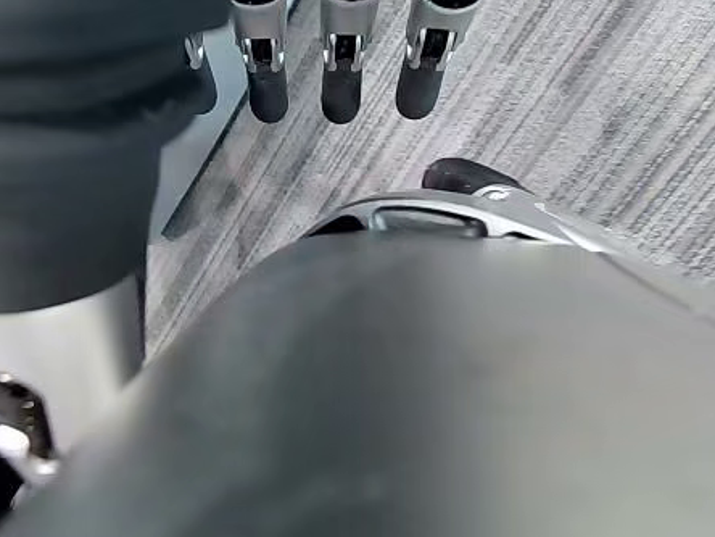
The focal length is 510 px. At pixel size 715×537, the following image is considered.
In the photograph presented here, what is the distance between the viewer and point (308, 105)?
64.4cm

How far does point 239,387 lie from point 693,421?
87 millimetres

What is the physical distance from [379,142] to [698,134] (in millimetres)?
308

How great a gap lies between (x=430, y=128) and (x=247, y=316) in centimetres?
51.6

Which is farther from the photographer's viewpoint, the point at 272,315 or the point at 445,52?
the point at 445,52

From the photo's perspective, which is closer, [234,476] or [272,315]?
[234,476]

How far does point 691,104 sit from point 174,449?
1.887 feet

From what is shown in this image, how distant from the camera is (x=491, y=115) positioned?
1.860 feet

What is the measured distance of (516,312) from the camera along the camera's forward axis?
0.403 feet

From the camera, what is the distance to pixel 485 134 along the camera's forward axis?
1.867 ft

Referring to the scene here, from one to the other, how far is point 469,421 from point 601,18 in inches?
22.27

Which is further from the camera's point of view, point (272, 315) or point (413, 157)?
point (413, 157)

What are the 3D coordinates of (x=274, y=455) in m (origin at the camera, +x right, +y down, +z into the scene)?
(-0.013, 0.029, 0.079)

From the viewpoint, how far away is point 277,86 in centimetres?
15.8

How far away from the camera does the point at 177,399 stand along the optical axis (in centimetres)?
9.2

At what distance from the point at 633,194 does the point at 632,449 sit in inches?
19.42

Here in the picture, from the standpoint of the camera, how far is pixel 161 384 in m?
0.10

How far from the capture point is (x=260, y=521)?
0.227 ft

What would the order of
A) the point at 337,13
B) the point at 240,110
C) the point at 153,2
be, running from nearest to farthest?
the point at 153,2, the point at 337,13, the point at 240,110

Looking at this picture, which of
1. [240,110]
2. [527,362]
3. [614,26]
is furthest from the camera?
[240,110]

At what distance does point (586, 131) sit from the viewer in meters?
0.54

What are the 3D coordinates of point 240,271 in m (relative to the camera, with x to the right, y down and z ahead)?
(-0.159, 0.004, 0.682)

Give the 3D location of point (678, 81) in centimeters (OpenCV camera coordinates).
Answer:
(30.1, -17.7, 51.0)
